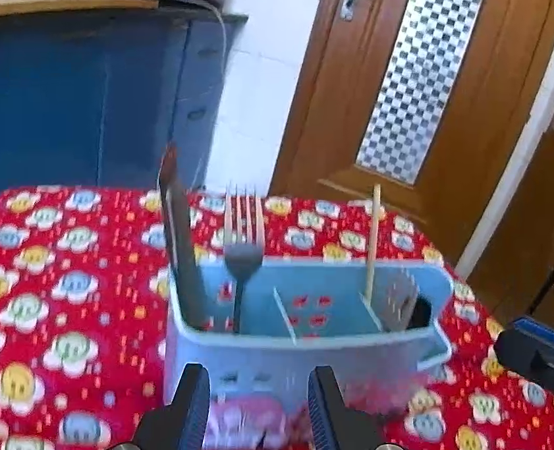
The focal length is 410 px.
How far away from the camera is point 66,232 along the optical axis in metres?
0.379

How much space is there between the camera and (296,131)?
159.3 centimetres

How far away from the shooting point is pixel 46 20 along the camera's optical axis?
582 millimetres

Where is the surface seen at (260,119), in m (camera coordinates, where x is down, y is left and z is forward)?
(-0.427, 0.064, 1.611)

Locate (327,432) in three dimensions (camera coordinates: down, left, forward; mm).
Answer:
(49, -12, 87)

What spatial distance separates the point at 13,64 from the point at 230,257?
2.018 ft

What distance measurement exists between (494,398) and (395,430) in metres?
0.124

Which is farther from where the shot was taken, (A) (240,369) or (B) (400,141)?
(B) (400,141)

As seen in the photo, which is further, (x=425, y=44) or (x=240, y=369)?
(x=425, y=44)

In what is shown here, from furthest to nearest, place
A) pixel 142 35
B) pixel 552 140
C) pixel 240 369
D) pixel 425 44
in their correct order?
pixel 425 44
pixel 552 140
pixel 142 35
pixel 240 369

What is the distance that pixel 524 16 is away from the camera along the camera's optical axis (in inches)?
45.16

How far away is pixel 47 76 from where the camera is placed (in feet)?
2.133

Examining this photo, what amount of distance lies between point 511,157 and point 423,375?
1.448 meters

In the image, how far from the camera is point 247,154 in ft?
5.533

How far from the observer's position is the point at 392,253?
0.506 m

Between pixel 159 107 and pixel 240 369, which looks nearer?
pixel 240 369

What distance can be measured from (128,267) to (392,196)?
138.8 cm

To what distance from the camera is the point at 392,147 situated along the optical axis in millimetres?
1529

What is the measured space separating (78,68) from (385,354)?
809mm

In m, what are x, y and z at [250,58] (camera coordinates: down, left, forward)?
(-0.655, 0.098, 1.507)

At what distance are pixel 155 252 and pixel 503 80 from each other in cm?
143.3

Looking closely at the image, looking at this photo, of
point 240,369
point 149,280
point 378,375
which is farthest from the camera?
point 149,280

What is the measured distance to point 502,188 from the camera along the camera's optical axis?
1424mm
